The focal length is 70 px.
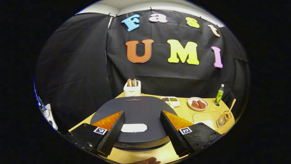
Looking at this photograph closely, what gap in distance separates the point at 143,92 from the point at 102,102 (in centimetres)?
50.1

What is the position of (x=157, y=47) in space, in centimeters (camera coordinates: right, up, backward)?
(9.9, 33.2, -53.2)

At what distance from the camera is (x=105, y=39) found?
0.580 m

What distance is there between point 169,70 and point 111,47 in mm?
608

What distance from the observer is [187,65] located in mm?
518

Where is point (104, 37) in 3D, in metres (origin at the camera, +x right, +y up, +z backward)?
(-0.451, 0.561, -0.562)

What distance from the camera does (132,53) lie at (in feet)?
1.937

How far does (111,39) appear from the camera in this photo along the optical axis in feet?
1.847

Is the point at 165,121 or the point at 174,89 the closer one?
the point at 165,121

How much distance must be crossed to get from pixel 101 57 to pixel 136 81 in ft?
1.556

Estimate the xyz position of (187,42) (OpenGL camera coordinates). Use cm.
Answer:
(36.2, 39.0, -45.9)

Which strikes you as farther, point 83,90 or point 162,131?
point 83,90

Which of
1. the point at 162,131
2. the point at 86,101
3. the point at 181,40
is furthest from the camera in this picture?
the point at 86,101

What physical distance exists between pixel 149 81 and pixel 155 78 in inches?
2.50

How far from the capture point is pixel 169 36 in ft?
1.567

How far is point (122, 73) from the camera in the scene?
0.656 metres

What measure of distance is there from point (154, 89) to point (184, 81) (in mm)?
275

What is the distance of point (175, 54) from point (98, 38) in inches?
31.51

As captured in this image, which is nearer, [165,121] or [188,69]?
[165,121]

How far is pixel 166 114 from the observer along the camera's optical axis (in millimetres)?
110

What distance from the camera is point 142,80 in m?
0.636

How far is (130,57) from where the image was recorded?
60.4 centimetres

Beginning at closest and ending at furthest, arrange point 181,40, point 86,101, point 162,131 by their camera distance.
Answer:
point 162,131 → point 181,40 → point 86,101
